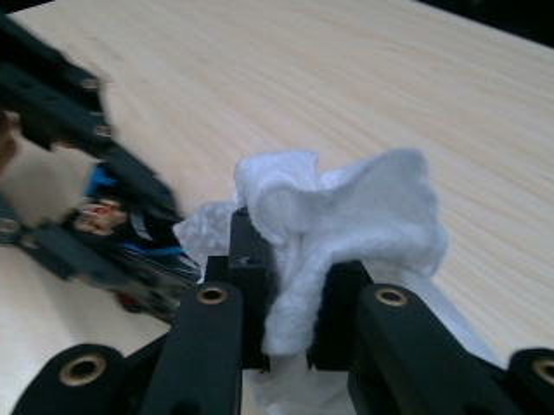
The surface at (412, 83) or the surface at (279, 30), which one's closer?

the surface at (412, 83)

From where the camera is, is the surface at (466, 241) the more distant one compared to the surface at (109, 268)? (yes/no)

yes

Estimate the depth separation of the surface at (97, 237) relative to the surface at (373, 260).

approx. 5.1 centimeters

